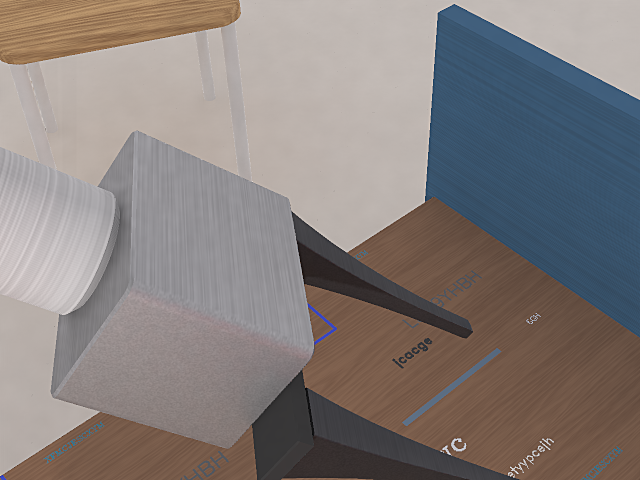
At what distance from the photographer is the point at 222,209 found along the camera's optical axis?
30.8 centimetres

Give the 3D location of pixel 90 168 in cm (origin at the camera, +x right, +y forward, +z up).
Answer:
(-51.5, 207.9, 16.0)

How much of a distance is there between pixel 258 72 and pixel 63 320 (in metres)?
2.076

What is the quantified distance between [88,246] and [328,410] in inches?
3.56

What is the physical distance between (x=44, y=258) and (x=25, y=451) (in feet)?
4.582

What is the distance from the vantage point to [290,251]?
31.5cm

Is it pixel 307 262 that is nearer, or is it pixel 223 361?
pixel 223 361

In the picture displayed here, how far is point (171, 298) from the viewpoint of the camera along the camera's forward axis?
0.262m

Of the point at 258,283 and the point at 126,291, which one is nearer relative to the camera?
the point at 126,291

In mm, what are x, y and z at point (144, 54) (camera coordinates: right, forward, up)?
(-454, 2400, 480)

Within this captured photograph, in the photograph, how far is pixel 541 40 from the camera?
7.849 ft

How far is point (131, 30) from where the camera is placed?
1.631 metres

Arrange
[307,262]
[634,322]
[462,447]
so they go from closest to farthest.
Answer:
[307,262]
[462,447]
[634,322]

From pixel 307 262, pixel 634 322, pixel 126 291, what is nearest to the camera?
pixel 126 291

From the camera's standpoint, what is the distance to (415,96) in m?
2.236

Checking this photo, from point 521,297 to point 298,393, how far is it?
0.551m

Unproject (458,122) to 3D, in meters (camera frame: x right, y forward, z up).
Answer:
(0.123, 0.821, 0.104)

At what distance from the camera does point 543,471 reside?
687 millimetres

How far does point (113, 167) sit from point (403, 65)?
2073mm

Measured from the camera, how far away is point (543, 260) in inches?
32.40

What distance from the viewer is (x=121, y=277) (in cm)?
26.5

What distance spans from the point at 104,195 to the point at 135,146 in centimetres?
2.5

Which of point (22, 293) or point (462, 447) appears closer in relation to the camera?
point (22, 293)
